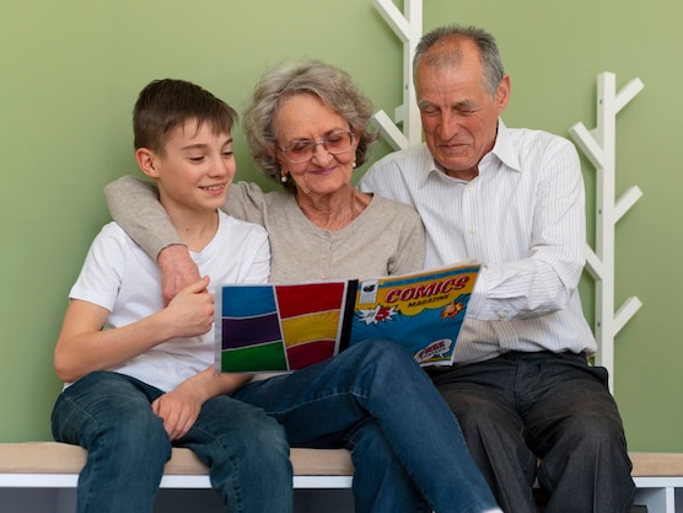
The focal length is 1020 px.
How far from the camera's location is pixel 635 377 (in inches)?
92.5

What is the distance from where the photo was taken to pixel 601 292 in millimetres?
2281

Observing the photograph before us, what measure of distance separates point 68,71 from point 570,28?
114 centimetres

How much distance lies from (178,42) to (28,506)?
3.10 feet

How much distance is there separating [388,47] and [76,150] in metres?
0.73

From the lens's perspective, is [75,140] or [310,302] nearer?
[310,302]

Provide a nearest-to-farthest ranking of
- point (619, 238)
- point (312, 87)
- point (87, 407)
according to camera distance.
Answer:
point (87, 407) → point (312, 87) → point (619, 238)

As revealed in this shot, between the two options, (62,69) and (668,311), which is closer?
(62,69)

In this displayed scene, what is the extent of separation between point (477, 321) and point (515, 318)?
0.08 metres

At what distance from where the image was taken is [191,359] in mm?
1717

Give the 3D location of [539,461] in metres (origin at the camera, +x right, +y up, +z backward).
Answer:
(0.33, -0.34, -1.70)

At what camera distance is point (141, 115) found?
1.75 m

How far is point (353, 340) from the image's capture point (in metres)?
1.60

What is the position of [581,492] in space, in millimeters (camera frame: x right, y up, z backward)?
(370, -363, -1565)

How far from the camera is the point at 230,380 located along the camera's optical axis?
166 centimetres

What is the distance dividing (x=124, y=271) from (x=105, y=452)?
39cm

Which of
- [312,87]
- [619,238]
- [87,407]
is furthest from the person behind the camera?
[619,238]

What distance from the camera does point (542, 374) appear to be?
1845 mm

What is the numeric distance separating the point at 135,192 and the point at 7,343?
36 cm

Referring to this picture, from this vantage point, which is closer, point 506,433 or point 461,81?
point 506,433

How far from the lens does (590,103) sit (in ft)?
7.68

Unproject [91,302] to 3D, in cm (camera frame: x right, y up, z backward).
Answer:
(-40, -7, -163)

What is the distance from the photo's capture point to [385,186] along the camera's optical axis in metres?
2.08
